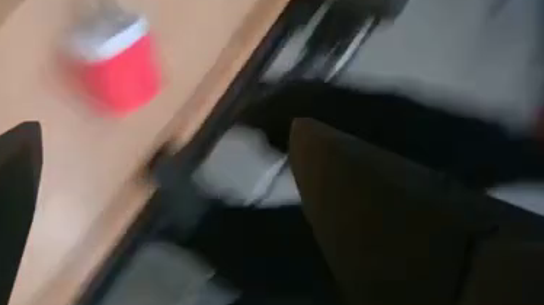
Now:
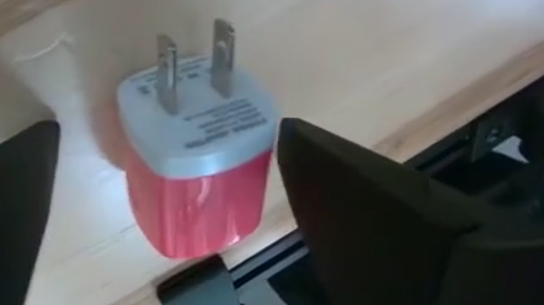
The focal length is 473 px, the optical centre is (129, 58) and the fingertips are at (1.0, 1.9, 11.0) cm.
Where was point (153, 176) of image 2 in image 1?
[92, 64]
